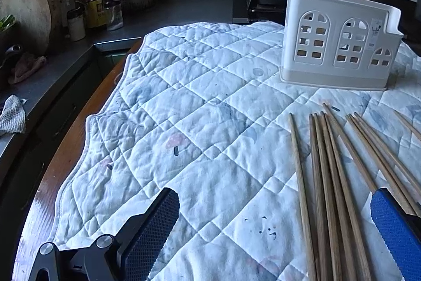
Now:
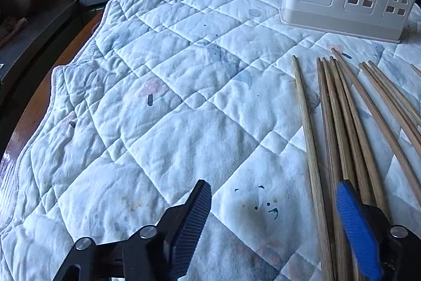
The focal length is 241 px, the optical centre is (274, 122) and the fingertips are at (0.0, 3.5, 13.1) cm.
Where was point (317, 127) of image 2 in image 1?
[307, 172]
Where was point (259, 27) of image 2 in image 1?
[262, 86]
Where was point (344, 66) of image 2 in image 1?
[333, 120]
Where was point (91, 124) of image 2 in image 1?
[126, 167]
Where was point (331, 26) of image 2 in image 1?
[323, 82]
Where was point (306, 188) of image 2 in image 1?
[297, 218]
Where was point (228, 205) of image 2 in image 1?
[239, 230]
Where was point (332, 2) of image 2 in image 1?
[323, 62]
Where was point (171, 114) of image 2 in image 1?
[193, 163]
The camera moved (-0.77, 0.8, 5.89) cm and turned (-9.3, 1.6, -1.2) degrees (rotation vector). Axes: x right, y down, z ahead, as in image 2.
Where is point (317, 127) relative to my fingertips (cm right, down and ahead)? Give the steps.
In image 1: (307, 172)
Lens distortion: small
Corrected for the turn = (307, 172) rotated by (9.3, -1.6, 1.2) degrees = (299, 133)
Shift in x = 299 - 317 = -18 px
Pixels from centre = 299 - 274 = 25 px
Depth = (focal length · move right - pixels from centre · move ahead) / shift = (241 · (-0.77) - 25 · 5.89) / (-18) = (-185.57 - 147.25) / (-18) = -332.82 / (-18) = 18.5 cm
Right of the camera = (x - centre x) · depth / focal length = (317 - 274) · 18.5 / 241 = 3.3 cm
Down from the camera = (y - centre y) · depth / focal length = (127 - 122) · 18.5 / 241 = 0.4 cm
From the fingertips = (right, down, depth) - fingertips = (3.3, 0.4, 18.5) - (0.0, 3.5, 13.1) = (3.3, -3.1, 5.4) cm
Would closing now pinch that exact spot? no
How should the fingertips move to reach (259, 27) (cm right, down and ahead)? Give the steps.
In image 1: (262, 86)
Lens distortion: too large to triangulate
Depth ≈ 29.3 cm
Right of the camera ≈ -2.0 cm
Down from the camera ≈ -12.3 cm
From the fingertips = (right, down, depth) - fingertips = (-2.0, -12.3, 29.3) - (0.0, 3.5, 13.1) = (-2.0, -15.8, 16.2) cm
Would closing now pinch that exact spot? no
